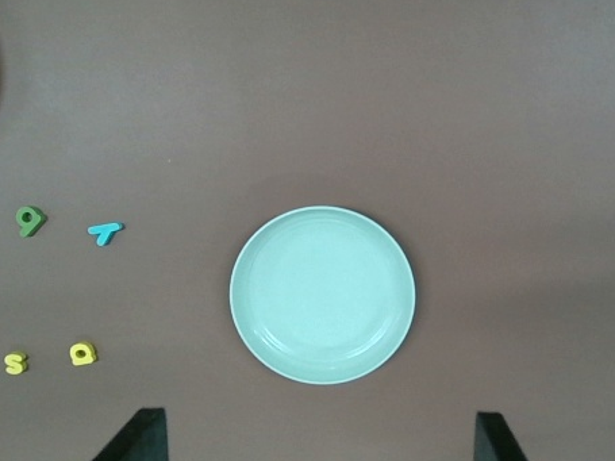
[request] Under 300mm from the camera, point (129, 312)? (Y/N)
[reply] N.
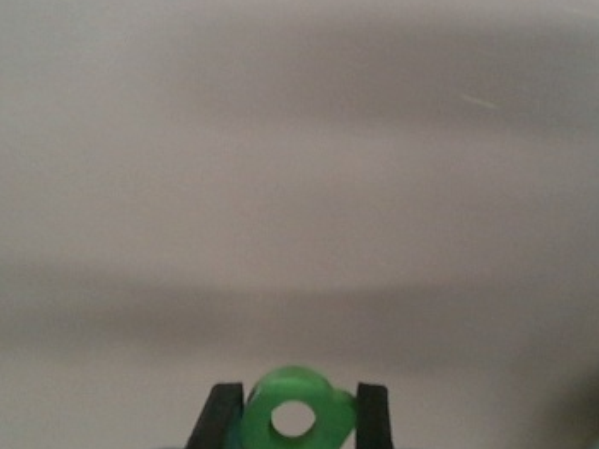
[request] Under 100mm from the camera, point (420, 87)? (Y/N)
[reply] N.
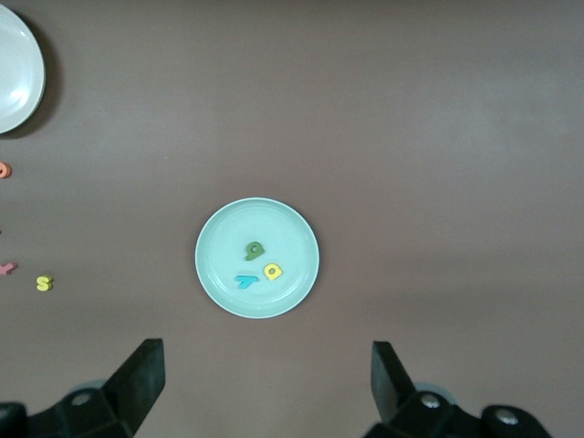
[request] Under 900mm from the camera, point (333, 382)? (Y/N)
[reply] Y.
